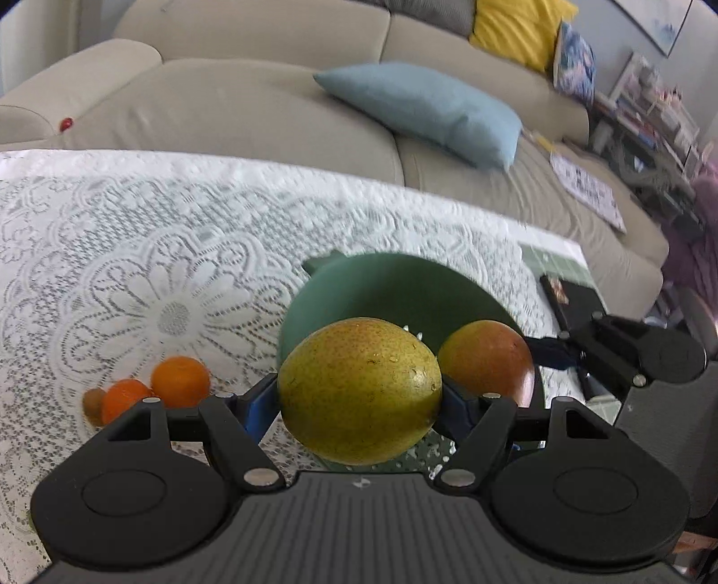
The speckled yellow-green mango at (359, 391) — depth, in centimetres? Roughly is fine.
11 cm
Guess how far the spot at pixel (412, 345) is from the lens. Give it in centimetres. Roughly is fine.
12 cm
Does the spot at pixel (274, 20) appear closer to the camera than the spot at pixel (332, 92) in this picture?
Nope
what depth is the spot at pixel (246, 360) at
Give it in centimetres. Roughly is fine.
26 cm
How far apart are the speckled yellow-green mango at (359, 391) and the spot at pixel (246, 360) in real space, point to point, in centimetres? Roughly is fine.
18 cm
